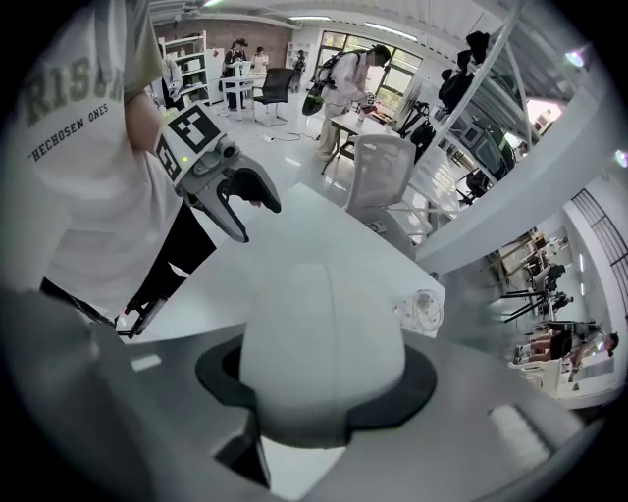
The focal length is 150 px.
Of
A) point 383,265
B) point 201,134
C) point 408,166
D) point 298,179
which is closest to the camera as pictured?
point 201,134

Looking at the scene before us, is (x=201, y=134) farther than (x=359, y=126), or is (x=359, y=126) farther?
(x=359, y=126)

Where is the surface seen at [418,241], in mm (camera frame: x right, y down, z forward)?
(1027, -58, 1336)

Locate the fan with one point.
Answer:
[323, 333]

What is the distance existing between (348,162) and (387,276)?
79.46 inches

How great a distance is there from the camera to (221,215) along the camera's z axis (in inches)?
6.94

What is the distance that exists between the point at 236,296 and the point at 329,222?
0.975 ft

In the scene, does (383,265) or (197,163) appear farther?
(383,265)

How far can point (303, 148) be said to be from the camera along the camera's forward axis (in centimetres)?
181.2

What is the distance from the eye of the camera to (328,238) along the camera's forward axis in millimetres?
387

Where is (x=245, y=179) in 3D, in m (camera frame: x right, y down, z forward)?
(-0.121, -0.114, 0.223)

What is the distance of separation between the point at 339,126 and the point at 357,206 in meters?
0.959

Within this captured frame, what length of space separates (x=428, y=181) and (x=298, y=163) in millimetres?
1410

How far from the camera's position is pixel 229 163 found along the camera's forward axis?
0.182 meters

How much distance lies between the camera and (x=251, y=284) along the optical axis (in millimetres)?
296

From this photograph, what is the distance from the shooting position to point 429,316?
0.865ft

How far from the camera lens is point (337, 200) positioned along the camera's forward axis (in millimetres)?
1531

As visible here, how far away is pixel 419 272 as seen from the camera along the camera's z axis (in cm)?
40.2
